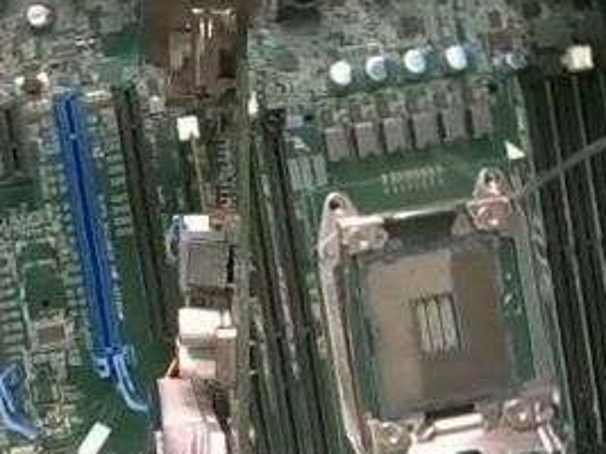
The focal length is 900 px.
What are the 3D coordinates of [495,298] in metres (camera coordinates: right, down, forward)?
(0.067, 0.026, 0.335)

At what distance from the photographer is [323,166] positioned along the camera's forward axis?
12.76 inches

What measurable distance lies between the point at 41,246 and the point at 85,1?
0.288 feet

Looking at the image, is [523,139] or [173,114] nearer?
[173,114]

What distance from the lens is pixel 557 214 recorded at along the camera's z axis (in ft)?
1.110

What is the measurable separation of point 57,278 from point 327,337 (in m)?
0.098

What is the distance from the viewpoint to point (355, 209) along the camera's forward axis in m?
0.325

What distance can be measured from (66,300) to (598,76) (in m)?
0.205

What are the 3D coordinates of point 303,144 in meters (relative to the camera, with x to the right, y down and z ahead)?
(-0.001, -0.029, 0.322)

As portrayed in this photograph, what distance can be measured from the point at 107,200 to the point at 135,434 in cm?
8.3

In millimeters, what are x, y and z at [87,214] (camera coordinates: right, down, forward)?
(-74, -4, 300)

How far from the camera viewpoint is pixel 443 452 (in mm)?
322

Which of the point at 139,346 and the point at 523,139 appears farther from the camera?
the point at 523,139

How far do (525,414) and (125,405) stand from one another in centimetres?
14.2

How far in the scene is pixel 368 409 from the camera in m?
0.326

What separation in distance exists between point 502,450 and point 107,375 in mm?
139

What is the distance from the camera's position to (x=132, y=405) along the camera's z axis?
303 millimetres

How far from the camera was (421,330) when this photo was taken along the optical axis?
330 mm

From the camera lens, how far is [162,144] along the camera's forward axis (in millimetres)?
312

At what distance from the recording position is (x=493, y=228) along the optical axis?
33.2cm

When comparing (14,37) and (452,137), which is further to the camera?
(452,137)
